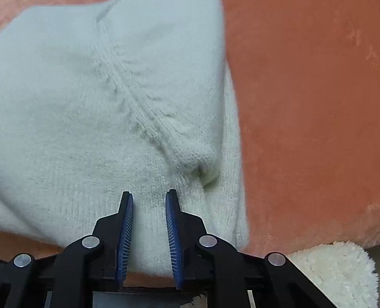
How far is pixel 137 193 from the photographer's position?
10.9 centimetres

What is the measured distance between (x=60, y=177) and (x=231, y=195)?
0.305 ft

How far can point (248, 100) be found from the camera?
0.18 metres

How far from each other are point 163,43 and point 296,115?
0.12m

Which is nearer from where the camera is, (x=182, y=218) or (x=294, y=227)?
(x=182, y=218)

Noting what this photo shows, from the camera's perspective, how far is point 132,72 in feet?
0.41

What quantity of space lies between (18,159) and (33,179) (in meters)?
0.02

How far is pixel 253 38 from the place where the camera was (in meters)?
0.22

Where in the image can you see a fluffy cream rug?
(332, 277)

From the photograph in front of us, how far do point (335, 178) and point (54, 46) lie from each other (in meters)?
0.25

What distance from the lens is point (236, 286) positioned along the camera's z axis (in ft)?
0.18

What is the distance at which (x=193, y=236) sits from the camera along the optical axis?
0.269 ft

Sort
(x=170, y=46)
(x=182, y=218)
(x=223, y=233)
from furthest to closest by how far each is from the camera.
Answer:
(x=170, y=46)
(x=223, y=233)
(x=182, y=218)

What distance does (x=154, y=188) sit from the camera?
110 mm

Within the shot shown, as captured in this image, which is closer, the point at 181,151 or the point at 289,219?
the point at 181,151

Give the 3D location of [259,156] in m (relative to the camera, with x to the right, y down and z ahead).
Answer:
(0.052, 0.002, 0.165)

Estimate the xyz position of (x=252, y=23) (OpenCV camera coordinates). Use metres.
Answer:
(0.080, -0.151, 0.230)

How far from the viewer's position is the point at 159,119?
11.3 centimetres
